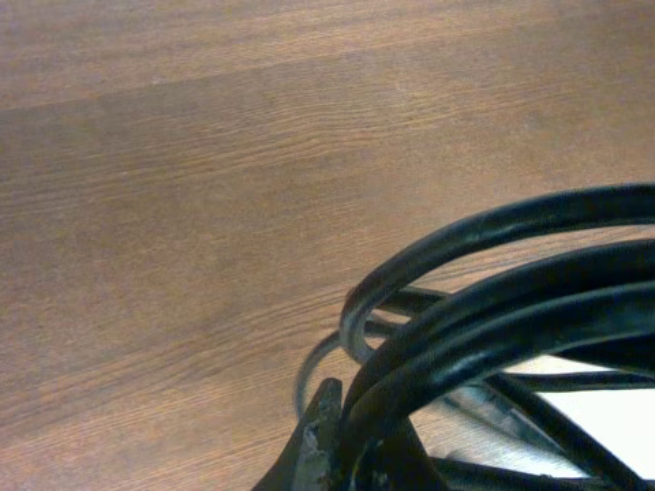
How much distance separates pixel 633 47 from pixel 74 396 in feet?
2.210

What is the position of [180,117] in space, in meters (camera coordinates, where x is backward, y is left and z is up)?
(-0.426, 0.136, 0.119)

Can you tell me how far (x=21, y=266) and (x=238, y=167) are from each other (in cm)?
19.3

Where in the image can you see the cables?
(583, 293)

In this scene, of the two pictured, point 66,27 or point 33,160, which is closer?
point 33,160

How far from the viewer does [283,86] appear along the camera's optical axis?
44.3cm

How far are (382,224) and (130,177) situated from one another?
0.229m

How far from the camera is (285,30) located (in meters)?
0.461

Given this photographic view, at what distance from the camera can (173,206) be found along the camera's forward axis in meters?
0.402

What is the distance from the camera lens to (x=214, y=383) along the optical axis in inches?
14.34

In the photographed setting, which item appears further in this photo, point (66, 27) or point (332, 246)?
point (66, 27)

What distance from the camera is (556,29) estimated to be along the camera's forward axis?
491 mm

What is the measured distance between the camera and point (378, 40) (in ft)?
1.532

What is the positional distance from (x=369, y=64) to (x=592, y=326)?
437 mm

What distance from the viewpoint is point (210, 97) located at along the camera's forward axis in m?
0.434

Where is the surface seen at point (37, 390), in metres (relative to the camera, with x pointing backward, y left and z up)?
(-0.355, 0.221, -0.111)

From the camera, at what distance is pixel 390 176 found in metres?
0.424

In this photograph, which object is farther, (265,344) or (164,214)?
(164,214)
